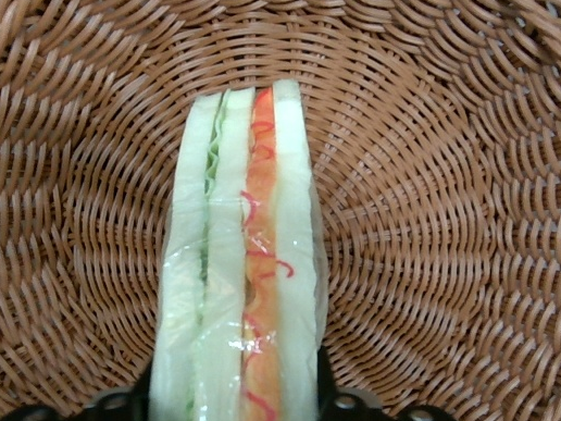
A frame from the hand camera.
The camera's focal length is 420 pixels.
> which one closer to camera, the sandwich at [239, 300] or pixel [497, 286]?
sandwich at [239, 300]
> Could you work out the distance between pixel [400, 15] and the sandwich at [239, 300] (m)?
0.136
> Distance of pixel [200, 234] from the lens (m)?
0.140
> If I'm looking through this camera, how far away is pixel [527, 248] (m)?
0.194
